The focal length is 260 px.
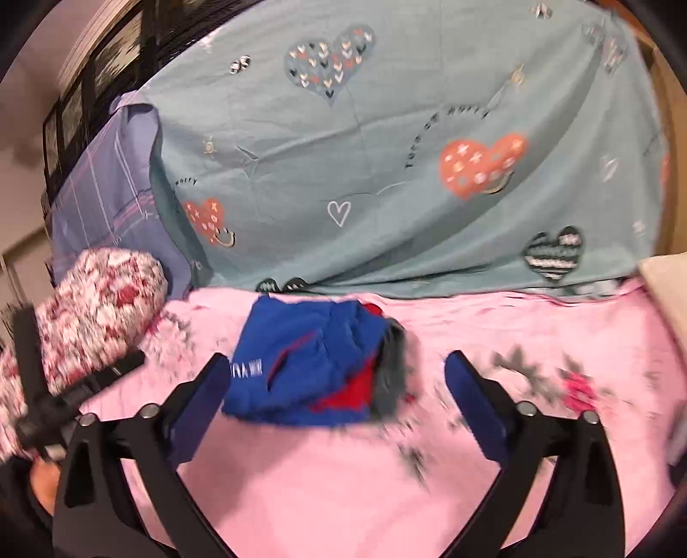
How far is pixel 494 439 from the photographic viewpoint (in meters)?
0.06

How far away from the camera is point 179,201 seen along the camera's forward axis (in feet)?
1.76

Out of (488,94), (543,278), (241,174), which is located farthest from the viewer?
(241,174)

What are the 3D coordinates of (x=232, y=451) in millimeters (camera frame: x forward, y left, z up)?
(259, 134, -212)

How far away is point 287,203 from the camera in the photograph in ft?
1.53

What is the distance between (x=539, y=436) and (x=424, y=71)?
44.8 centimetres

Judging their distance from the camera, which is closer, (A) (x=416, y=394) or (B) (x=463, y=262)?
(A) (x=416, y=394)

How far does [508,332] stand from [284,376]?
0.32 metres

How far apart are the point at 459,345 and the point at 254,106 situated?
1.734ft

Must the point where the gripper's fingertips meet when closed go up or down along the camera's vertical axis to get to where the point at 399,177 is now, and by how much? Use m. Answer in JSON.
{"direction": "up", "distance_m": 0.198}

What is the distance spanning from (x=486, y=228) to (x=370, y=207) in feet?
0.65

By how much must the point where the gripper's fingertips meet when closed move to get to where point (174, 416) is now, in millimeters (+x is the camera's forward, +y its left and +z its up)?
(-67, 52, -5)

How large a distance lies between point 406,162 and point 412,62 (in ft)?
0.57

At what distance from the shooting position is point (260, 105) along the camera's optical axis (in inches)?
15.29

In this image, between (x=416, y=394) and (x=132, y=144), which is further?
(x=132, y=144)

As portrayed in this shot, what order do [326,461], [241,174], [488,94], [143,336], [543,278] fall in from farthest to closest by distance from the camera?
[143,336] > [241,174] > [543,278] > [488,94] > [326,461]

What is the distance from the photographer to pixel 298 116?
1.258ft

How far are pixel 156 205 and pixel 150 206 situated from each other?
0.203ft

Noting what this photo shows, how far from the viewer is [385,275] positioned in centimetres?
45.9

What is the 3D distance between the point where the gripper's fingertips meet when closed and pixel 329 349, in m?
0.14

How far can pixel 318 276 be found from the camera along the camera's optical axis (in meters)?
0.50

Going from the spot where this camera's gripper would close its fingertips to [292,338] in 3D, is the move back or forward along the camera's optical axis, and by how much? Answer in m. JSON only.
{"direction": "forward", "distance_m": 0.165}

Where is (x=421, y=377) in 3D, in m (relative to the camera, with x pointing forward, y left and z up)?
(0.317, -0.106, -0.126)

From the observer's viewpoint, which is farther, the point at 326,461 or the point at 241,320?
the point at 241,320

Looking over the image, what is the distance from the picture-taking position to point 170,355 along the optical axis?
1.487 ft

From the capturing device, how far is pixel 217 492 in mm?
205

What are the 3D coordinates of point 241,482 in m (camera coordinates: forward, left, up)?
(0.219, 0.112, -0.228)
